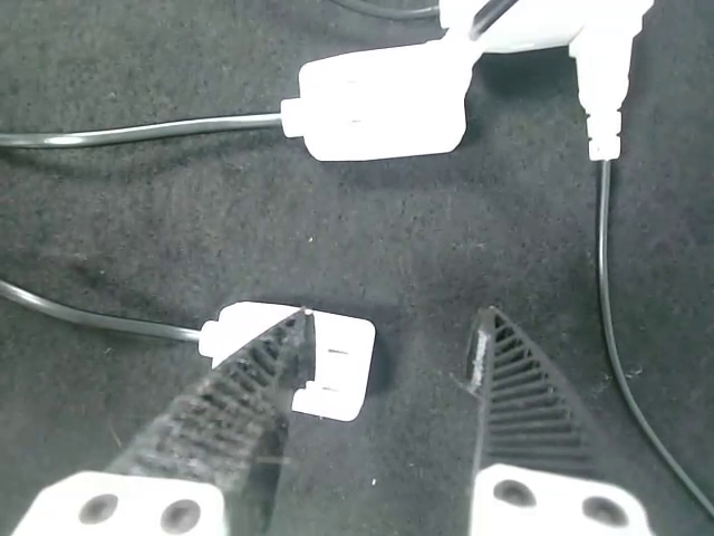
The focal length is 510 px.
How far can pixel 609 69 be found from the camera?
0.147 meters

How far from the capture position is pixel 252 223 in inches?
6.81

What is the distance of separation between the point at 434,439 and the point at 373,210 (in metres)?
0.078

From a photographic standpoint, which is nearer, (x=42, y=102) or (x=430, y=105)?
(x=430, y=105)

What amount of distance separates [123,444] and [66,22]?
14.9cm

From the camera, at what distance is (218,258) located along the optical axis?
0.174m

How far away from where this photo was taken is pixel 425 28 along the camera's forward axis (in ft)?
0.545

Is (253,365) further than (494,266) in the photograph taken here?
No

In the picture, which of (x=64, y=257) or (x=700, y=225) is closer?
(x=700, y=225)

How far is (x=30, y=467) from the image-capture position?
0.182m

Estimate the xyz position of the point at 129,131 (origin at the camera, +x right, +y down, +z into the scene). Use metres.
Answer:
(-0.076, -0.045, 0.177)

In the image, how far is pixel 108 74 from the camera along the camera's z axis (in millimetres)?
177

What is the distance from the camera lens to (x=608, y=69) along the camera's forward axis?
0.147m

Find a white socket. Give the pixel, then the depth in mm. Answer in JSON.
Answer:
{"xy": [333, 366], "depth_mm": 148}

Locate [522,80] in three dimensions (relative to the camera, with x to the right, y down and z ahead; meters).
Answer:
(0.055, -0.058, 0.164)

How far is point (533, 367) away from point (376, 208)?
0.263 feet

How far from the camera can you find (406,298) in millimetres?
168

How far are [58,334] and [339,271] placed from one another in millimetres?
103
